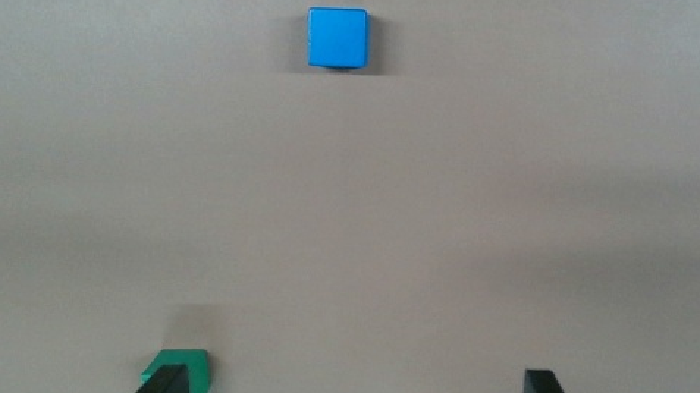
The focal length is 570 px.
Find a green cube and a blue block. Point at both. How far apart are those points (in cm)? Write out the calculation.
Green cube: at (201, 387), depth ~ 59.4 cm
Blue block: at (339, 31), depth ~ 48.2 cm
Offset in the image plane ~ 37.9 cm
Depth offset = 59.4 - 48.2 = 11.2 cm
Total distance = sqrt(offset in the image plane**2 + depth offset**2) = sqrt(37.9**2 + 11.2**2) = 39.5 cm
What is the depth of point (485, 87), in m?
0.543
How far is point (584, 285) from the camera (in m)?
0.587
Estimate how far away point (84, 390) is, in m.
0.620
